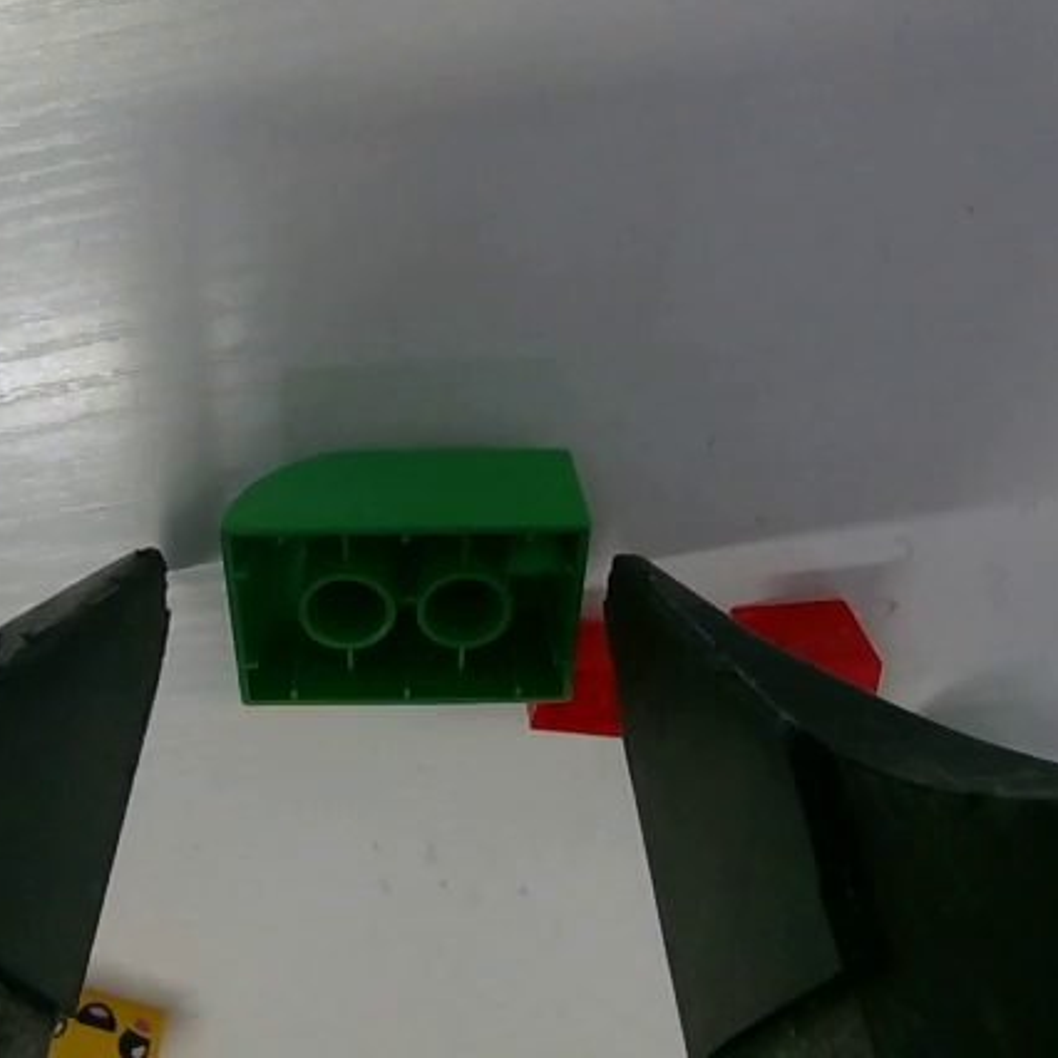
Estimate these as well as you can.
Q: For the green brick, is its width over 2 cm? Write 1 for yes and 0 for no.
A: 1
